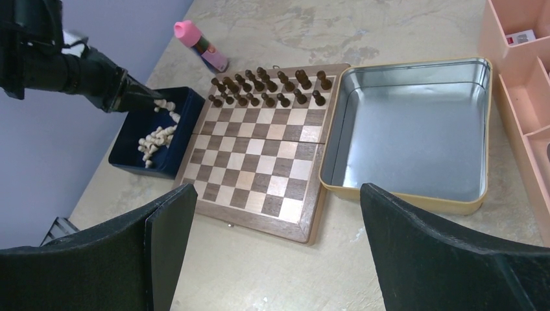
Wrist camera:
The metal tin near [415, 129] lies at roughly 38.3 centimetres from the camera.
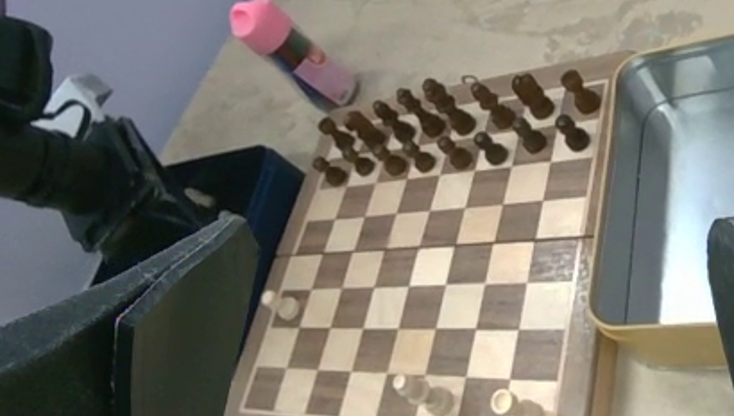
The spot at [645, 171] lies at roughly 47.5 centimetres from the camera.
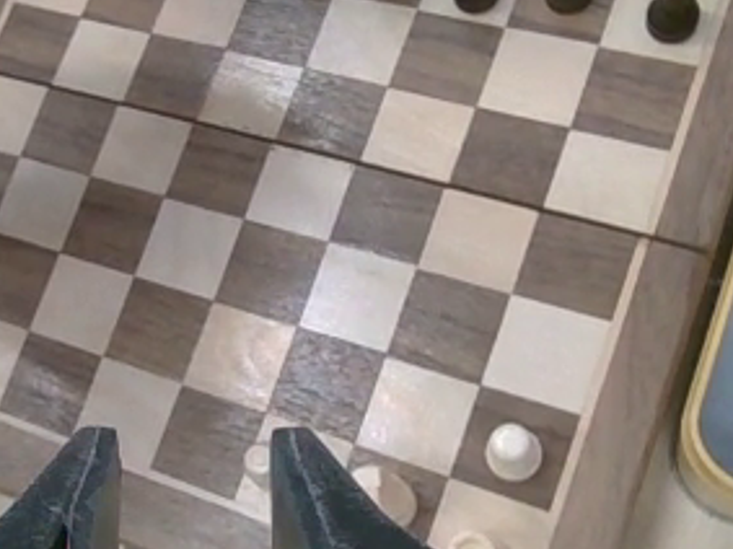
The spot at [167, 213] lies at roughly 38.6 centimetres from the camera.
